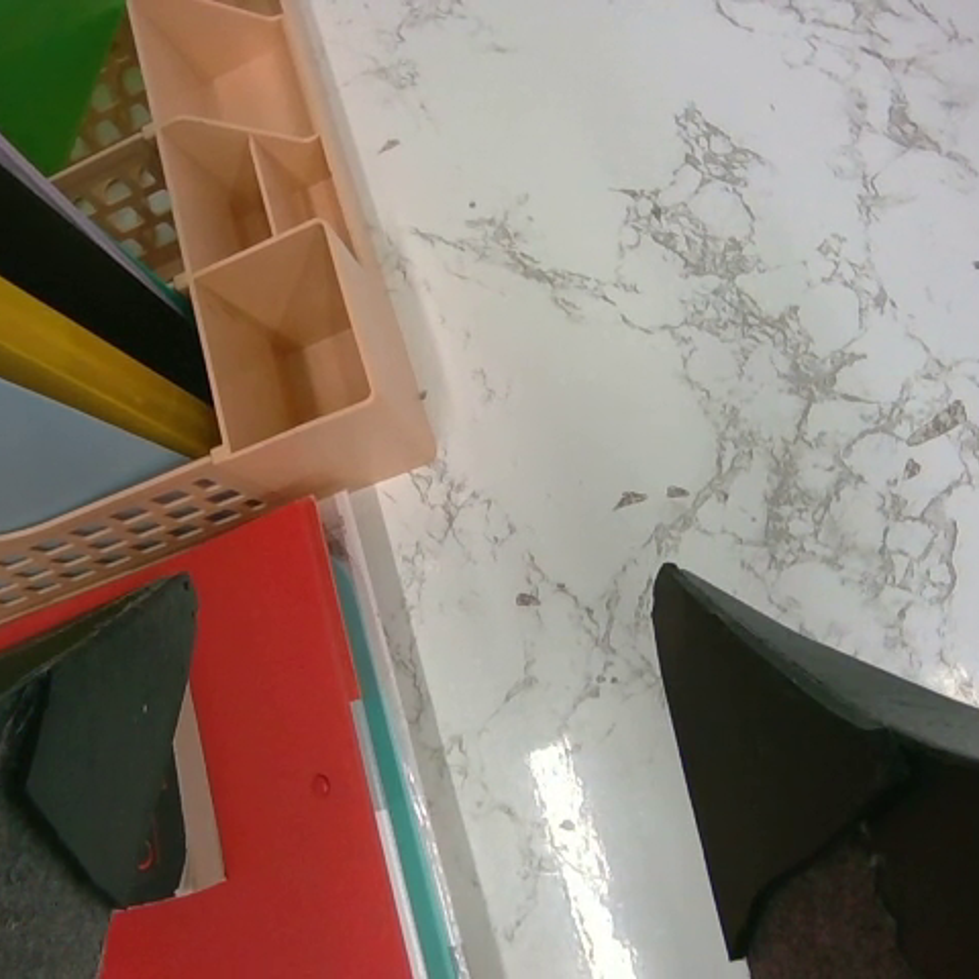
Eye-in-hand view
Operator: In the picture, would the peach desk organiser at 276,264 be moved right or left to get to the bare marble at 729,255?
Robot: Right.
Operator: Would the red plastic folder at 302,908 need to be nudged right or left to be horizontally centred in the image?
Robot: Right.
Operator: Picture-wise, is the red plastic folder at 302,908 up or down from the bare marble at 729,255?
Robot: Down.
